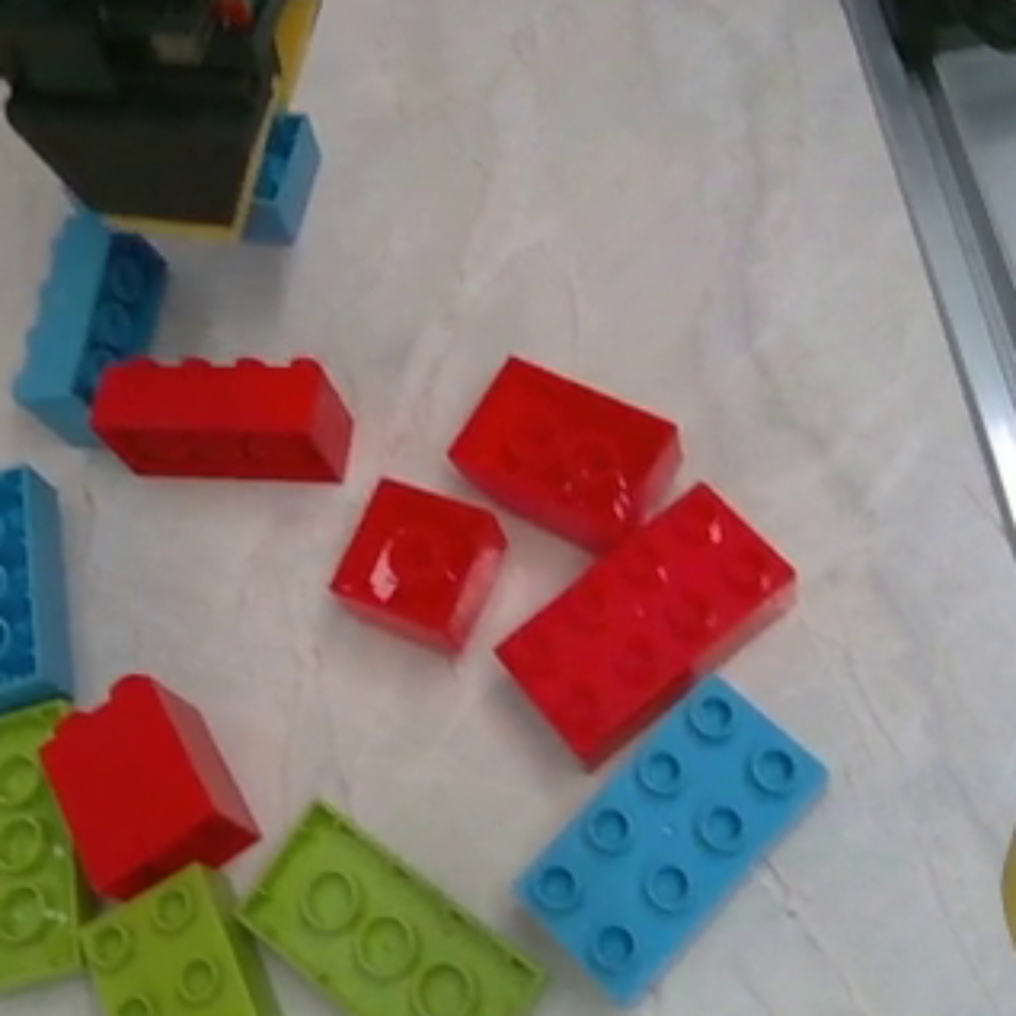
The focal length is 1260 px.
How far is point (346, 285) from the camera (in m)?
0.37
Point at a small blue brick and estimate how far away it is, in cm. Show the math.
Location: (627, 886)
Edge pixels: (570, 951), (770, 723)
Size in pixels = √((770 − 570)² + (951 − 723)²) = 303 px
Real size ≈ 6.2 cm
Distance = focal length × real size ÷ size in pixels = 1260 × 6.2 ÷ 303 = 25.8 cm
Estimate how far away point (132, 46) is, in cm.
26.3
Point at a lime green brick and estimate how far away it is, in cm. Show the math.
Location: (337, 908)
Edge pixels: (345, 1015), (440, 894)
Size in pixels = √((440 − 345)² + (1015 − 894)²) = 154 px
Real size ≈ 3.2 cm
Distance = focal length × real size ÷ size in pixels = 1260 × 3.2 ÷ 154 = 26.2 cm
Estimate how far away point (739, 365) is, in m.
0.33
